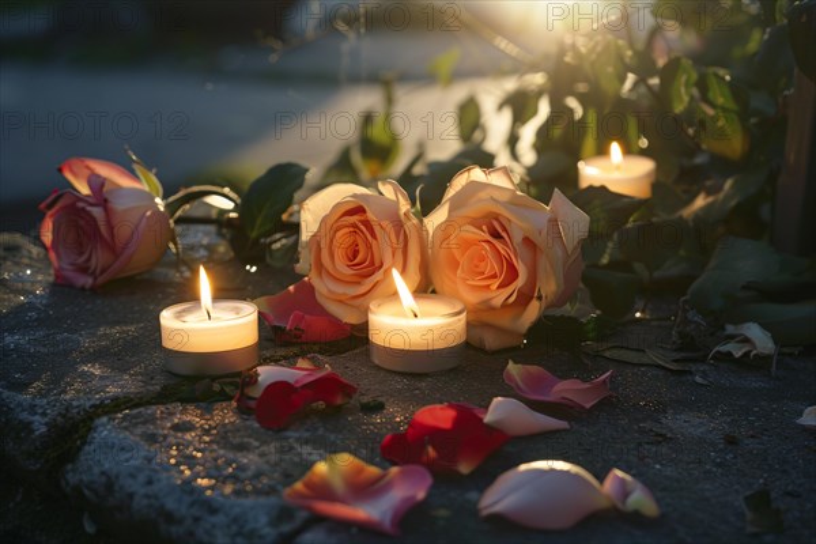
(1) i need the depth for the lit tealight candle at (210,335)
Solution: 63.8 cm.
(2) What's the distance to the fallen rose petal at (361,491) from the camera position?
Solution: 54.1 cm.
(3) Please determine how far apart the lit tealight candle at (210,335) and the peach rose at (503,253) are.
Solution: 12.2 cm.
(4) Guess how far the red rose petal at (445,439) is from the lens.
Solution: 57.0 cm.
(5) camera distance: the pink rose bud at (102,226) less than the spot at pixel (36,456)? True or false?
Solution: False.
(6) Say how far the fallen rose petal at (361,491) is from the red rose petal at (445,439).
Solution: 4.3 cm.
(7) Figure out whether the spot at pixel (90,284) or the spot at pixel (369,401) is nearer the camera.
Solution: The spot at pixel (369,401).
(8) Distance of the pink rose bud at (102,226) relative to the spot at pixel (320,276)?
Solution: 13.4 cm.
